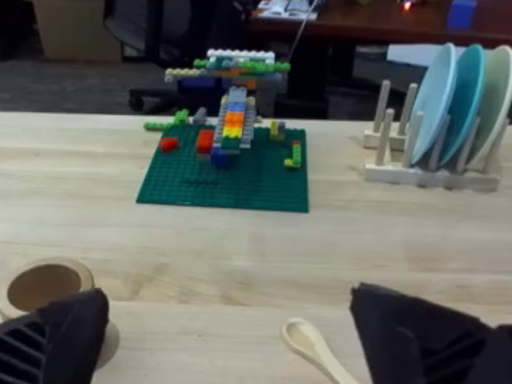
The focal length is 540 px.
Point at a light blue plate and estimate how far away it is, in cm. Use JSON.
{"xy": [471, 65], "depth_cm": 48.2}
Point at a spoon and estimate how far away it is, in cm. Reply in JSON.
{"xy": [303, 338], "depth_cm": 37.4}
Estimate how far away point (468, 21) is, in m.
1.21
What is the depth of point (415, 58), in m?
2.75
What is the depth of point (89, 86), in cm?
275.7
